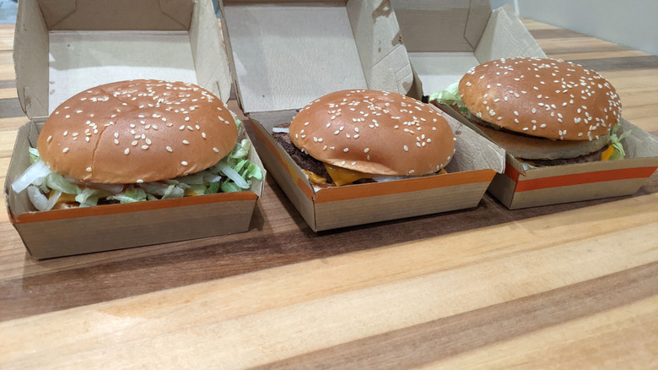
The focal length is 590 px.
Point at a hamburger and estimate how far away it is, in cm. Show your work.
Position in the image: (137, 147)
Opposite edges: (32, 159), (246, 140)
Size in the image = sqrt((246 - 32)^2 + (159 - 140)^2) = 215 px
True size: about 10.6 cm
Distance = focal length * true size / size in the image = 590 * 10.6 / 215 = 29.1 cm
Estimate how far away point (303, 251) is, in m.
0.314
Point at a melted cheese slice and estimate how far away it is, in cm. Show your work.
Position in the image: (344, 175)
Opposite edges: (326, 171), (370, 177)
Size in the image = sqrt((370 - 326)^2 + (177 - 171)^2) = 44 px
True size: about 2.4 cm
Distance = focal length * true size / size in the image = 590 * 2.4 / 44 = 32.2 cm
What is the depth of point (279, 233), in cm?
32.5
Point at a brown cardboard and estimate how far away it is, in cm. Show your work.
Position in the image: (382, 195)
Opposite edges: (278, 182), (501, 170)
Size in the image = sqrt((501 - 278)^2 + (182 - 170)^2) = 223 px
True size: about 12.1 cm
Distance = focal length * true size / size in the image = 590 * 12.1 / 223 = 32.0 cm
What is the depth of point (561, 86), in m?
0.363
